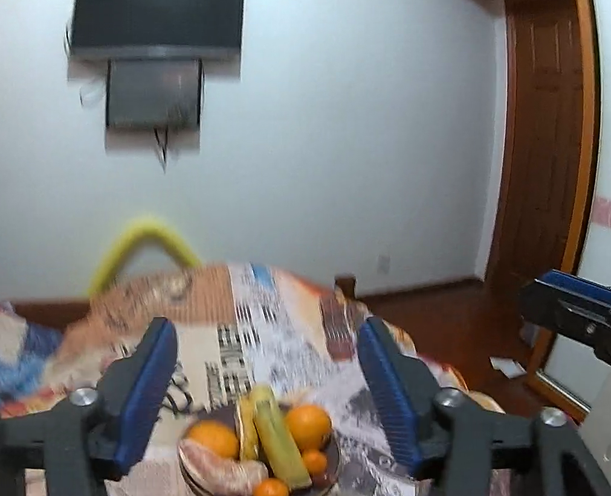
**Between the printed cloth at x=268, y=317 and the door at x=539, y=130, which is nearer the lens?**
printed cloth

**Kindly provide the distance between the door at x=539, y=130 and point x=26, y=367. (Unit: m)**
2.62

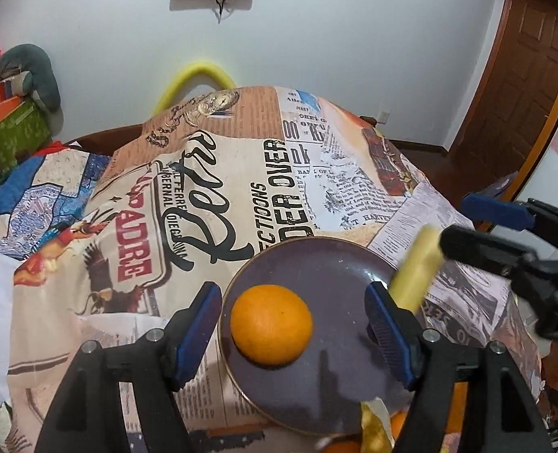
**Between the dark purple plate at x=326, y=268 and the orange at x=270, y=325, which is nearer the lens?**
orange

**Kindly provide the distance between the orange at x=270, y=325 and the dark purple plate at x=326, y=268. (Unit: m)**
0.11

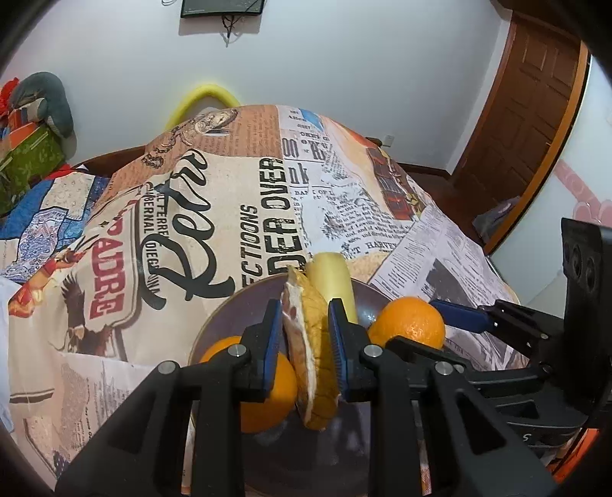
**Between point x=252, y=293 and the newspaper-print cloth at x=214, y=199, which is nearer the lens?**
point x=252, y=293

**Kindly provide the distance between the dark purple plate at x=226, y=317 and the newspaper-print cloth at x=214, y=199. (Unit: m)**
0.19

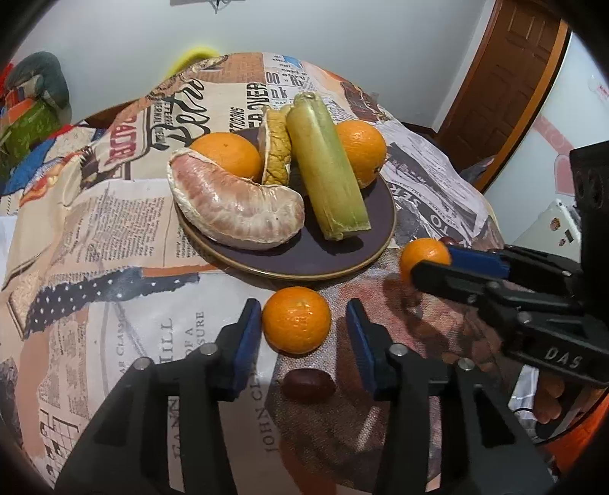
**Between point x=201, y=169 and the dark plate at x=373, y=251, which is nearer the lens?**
point x=201, y=169

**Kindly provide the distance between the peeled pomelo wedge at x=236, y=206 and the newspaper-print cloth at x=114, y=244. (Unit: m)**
0.10

